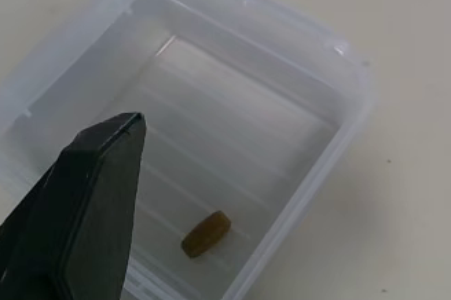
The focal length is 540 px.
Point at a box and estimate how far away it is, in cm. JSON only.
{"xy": [282, 80], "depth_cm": 24.3}
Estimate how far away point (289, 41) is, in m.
0.238
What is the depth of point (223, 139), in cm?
23.2
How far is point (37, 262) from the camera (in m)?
0.077
